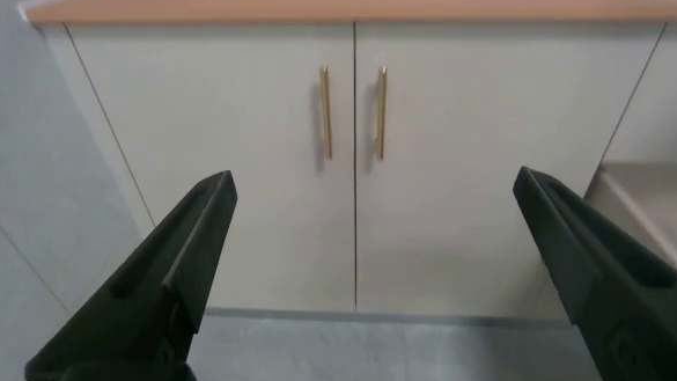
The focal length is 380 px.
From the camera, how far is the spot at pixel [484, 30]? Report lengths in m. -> Approximately 0.486 meters
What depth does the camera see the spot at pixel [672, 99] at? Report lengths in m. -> Approximately 0.526 meters
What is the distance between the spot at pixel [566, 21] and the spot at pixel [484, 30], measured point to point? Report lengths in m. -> Approximately 0.101 meters
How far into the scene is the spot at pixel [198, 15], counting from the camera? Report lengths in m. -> Approximately 0.497 meters
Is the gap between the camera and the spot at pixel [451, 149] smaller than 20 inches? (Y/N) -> N
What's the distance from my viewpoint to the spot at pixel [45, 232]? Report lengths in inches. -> Approximately 21.9 inches
